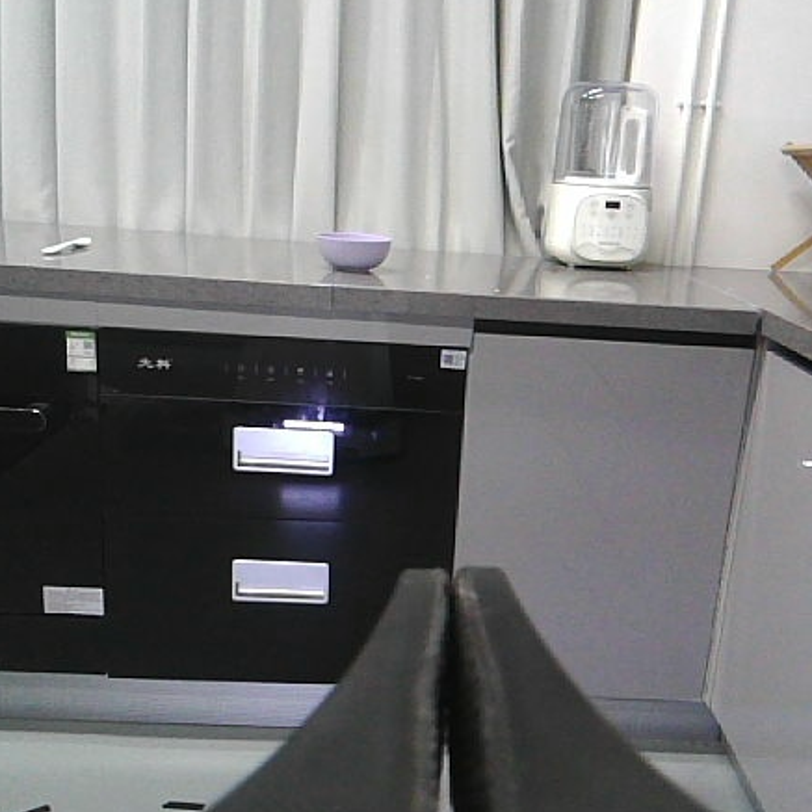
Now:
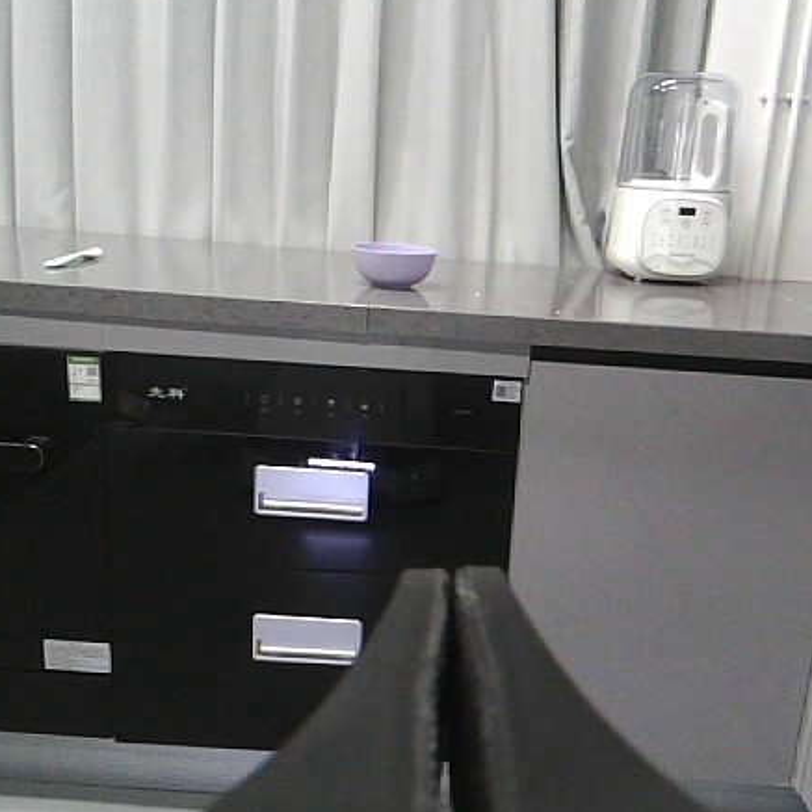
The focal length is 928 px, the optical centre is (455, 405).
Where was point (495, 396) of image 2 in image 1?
[443, 364]
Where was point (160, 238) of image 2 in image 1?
[138, 230]
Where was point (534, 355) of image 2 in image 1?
[476, 328]
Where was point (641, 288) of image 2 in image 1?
[575, 274]
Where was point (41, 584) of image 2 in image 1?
[41, 536]
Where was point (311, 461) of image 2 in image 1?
[283, 423]
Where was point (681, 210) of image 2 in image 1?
[607, 204]
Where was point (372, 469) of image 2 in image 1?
[338, 428]
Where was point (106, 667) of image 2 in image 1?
[100, 610]
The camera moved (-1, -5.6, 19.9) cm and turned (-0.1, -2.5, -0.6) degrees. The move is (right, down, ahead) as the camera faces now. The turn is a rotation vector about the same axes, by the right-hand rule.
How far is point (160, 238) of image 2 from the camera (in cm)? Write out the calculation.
In image 1: (138, 230)
Lens distortion: small
Corrected for the turn = (138, 230) rotated by (0.1, 2.5, 0.6) degrees = (184, 228)
Shift in x = 184 - 160 = 24 px
Pixels from centre = 184 - 455 = -271 px
Depth = (focal length * move right - pixels from centre * move ahead) / shift = (928 * (-1) - (-271) * 19.9) / 24 = (-928 - (-5392.9)) / 24 = 4464.9 / 24 = 186.0 cm
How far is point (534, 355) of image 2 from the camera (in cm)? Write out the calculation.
In image 1: (476, 328)
Lens distortion: small
Corrected for the turn = (476, 328) rotated by (0.1, 2.5, 0.6) degrees = (517, 327)
Shift in y = 327 - 355 = -28 px
Pixels from centre = 327 - 405 = -78 px
Depth = (focal length * move down - pixels from centre * move ahead) / shift = (928 * (-5.6) - (-78) * 19.9) / (-28) = (-5196.8 - (-1552.2)) / (-28) = -3644.6 / (-28) = 130.2 cm
